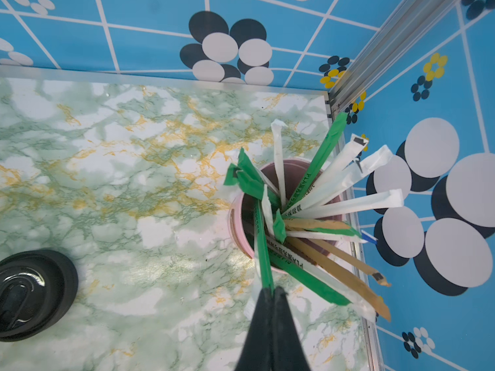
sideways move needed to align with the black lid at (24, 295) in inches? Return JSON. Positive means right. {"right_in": -10.5}
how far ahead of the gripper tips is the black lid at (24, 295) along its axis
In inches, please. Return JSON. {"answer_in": 3.8}
